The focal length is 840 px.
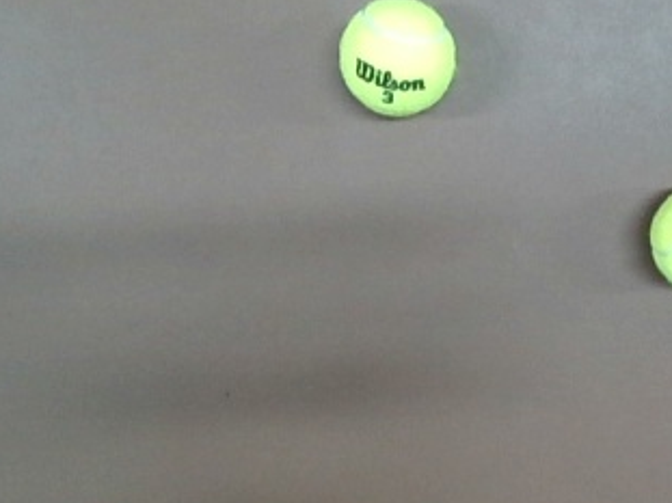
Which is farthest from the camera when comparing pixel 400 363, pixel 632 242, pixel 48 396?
pixel 48 396

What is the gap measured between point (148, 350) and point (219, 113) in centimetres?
17.1

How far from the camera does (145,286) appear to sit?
59.4 centimetres

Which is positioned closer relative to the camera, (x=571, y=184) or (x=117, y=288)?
(x=571, y=184)

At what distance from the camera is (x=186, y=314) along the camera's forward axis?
59.3cm

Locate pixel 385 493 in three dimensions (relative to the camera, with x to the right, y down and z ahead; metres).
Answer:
(0.035, 0.173, 0.589)

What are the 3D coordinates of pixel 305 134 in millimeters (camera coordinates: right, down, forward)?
(-17, -74, 557)

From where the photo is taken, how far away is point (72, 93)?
580 mm

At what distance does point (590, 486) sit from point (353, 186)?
26.6 centimetres

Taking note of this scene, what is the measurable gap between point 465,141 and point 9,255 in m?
0.316

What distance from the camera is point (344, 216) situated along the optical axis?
1.841 feet

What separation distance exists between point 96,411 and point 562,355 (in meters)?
0.330

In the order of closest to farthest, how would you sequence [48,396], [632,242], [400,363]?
[632,242]
[400,363]
[48,396]

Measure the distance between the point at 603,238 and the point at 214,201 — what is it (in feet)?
0.842

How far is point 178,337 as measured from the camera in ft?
1.957

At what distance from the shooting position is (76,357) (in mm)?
613

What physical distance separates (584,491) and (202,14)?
40.7 centimetres

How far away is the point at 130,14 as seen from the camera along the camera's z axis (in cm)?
56.4

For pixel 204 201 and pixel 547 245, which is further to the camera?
pixel 204 201

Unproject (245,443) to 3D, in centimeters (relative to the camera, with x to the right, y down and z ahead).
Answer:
(-6.3, 13.7, 60.2)

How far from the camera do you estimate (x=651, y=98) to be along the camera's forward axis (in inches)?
20.18

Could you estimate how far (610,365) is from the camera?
0.545 metres

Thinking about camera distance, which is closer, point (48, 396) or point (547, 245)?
point (547, 245)
